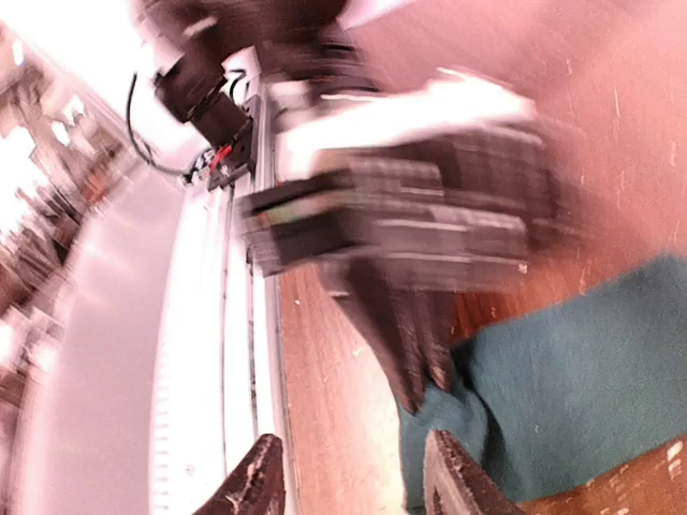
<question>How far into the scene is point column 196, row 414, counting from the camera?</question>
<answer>Approximately 236 mm.</answer>
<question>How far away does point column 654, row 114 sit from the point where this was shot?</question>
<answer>Approximately 182 mm.</answer>
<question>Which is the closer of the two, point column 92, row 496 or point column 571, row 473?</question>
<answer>Point column 571, row 473.</answer>
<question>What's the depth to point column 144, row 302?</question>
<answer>Approximately 364 mm.</answer>
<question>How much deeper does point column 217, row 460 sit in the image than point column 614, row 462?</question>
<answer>Approximately 100 mm.</answer>
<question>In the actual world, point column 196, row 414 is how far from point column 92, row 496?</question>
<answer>Approximately 183 mm.</answer>
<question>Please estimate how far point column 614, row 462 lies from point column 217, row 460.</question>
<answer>Approximately 227 mm.</answer>
